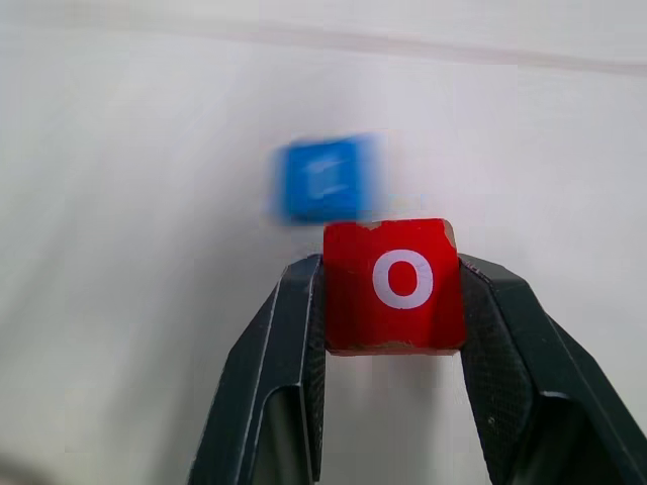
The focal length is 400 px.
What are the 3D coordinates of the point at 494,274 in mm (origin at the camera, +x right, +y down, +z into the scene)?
(36, 7, 80)

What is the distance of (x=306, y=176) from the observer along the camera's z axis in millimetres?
130

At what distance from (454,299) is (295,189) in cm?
6.2

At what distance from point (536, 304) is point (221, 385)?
0.06 metres

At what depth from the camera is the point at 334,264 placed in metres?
0.10

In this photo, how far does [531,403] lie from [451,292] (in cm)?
3.5

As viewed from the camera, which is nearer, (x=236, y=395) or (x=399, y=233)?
(x=236, y=395)

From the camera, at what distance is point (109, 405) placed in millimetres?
110

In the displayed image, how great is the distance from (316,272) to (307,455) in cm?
3.7

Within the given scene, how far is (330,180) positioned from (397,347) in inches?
2.39

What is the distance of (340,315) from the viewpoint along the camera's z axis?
0.09 meters

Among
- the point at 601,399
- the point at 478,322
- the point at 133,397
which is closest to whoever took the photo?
the point at 601,399

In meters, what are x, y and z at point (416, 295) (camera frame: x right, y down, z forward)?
(0.022, 0.012, 0.091)

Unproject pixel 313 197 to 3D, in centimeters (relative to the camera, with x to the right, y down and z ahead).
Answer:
(-0.1, -1.4, 12.7)

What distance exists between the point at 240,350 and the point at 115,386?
6.8cm

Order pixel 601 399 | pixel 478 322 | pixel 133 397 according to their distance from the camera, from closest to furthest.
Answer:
1. pixel 601 399
2. pixel 478 322
3. pixel 133 397

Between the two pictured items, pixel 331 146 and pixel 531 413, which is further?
pixel 331 146

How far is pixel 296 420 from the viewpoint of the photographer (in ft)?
0.21

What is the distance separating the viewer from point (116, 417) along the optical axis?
109mm

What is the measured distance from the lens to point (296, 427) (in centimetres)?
6.4

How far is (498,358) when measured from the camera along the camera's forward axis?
0.07 m

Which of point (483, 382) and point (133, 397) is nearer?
point (483, 382)

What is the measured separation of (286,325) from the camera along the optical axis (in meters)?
0.07
